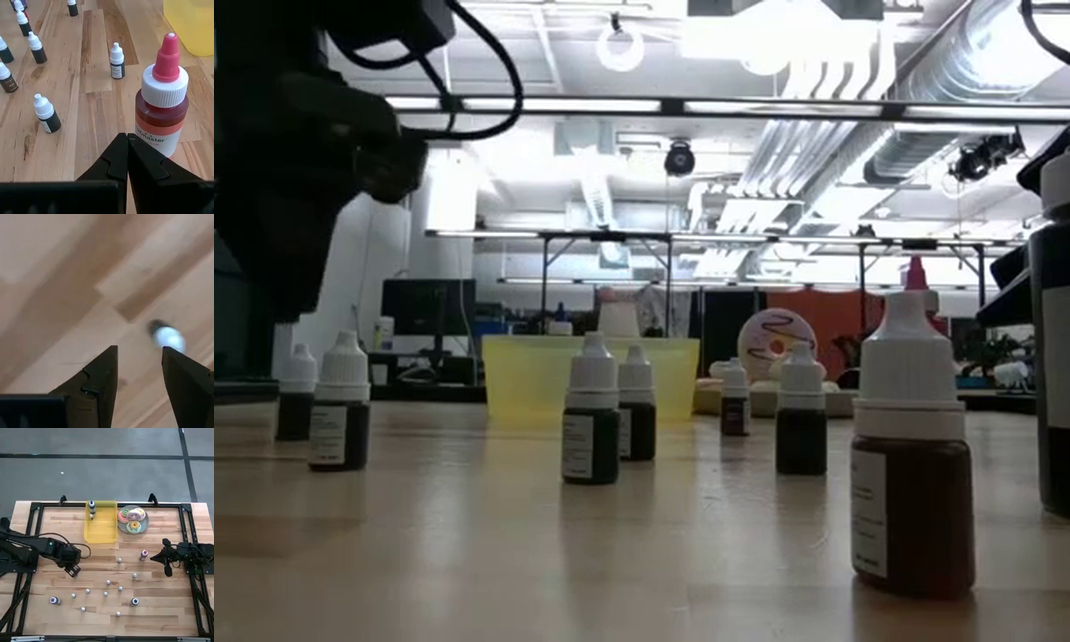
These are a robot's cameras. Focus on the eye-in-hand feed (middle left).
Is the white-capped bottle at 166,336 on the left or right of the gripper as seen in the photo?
right
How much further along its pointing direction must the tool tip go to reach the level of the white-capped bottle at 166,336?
around 32 millimeters
